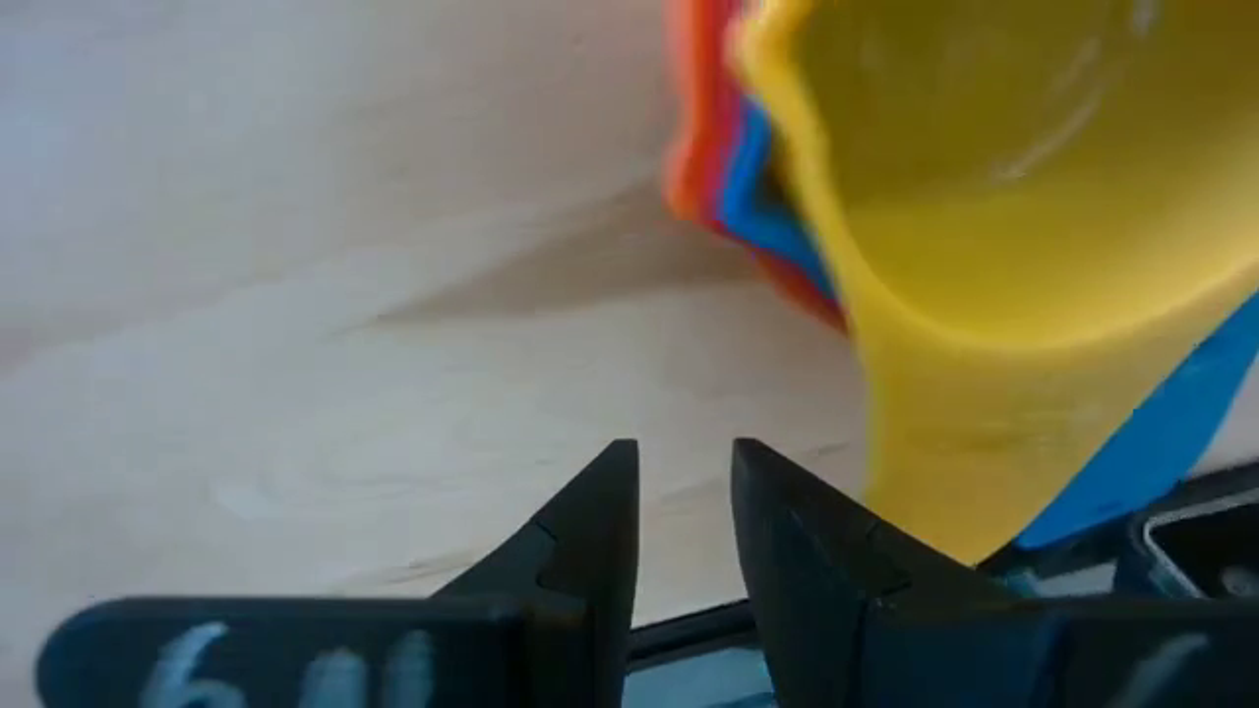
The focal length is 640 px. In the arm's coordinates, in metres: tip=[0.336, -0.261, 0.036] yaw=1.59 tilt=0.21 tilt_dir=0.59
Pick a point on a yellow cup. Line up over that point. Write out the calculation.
Yellow cup: pixel (984, 179)
Going straight down, the gripper lands at: (656, 345)
Error right in the image ≈ 0.061 m
Error up in the image ≈ 0.041 m
Image right, in the arm's axes = (cos(yaw), sin(yaw)) = (cos(1.59), sin(1.59)) = (-0.019, 1.000)
Image up, in the arm's axes = (-sin(yaw), cos(yaw)) = (-1.000, -0.019)
Move = error right × image right + error up × image up = 0.061 × (-0.019, 1.000) + 0.041 × (-1.000, -0.019) = (-0.042, 0.060) m
Target = tip + move = (0.336, -0.261) + (-0.042, 0.060) = (0.294, -0.201) m
Length of the move = √((-0.042)² + 0.060²) = 0.073 m
Already lined up (within 0.02 m)? 0.073 ≥ 0.02, so no
